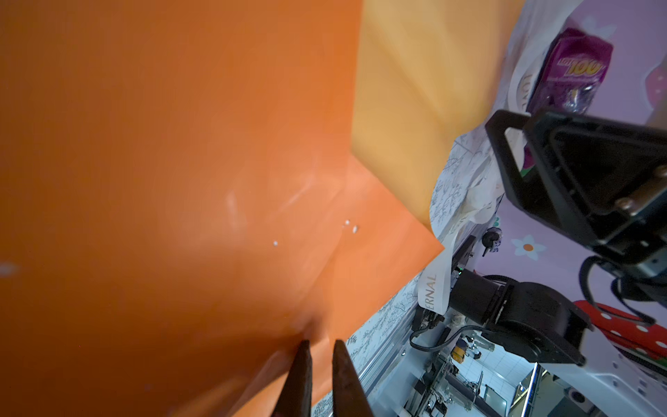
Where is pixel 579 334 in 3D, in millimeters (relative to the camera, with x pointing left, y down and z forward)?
(-308, 131, 279)

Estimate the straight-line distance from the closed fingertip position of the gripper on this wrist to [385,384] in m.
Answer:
0.324

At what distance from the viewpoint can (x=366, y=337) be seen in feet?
0.677

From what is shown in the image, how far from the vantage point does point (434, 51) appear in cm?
8.5

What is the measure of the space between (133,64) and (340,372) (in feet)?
0.286

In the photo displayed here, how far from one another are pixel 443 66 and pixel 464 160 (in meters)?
0.158

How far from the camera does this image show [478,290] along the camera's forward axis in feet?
1.101

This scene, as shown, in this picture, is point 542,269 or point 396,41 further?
point 542,269

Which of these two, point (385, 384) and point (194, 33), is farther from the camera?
point (385, 384)

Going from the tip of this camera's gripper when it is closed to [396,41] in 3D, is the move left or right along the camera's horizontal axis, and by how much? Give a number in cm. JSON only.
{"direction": "right", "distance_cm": 2.2}

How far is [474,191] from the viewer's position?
0.900ft

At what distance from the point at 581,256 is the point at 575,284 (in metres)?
0.067

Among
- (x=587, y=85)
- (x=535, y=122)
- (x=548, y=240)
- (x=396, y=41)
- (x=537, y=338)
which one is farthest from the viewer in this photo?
(x=548, y=240)

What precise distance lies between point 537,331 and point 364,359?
21.9cm

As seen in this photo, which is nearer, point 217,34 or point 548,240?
point 217,34

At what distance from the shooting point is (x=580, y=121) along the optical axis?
0.132 metres

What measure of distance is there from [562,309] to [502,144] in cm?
26.1

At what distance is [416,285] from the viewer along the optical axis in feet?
0.876

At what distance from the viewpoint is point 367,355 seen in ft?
0.766

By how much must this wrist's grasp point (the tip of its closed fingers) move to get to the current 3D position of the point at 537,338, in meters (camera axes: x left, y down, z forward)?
(-0.256, 0.084, 0.183)

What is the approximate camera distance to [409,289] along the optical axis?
255 mm

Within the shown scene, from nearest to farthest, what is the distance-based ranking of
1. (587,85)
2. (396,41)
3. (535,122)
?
(396,41), (535,122), (587,85)

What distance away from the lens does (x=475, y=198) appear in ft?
0.901

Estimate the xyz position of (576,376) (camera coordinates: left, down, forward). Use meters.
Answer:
(-0.289, 0.169, 0.265)

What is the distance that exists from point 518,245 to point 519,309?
343 mm

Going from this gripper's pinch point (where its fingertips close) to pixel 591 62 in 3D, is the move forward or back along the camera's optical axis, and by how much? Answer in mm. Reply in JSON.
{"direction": "forward", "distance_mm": 204}

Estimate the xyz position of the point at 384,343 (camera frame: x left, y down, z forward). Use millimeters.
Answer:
(-68, 133, 262)
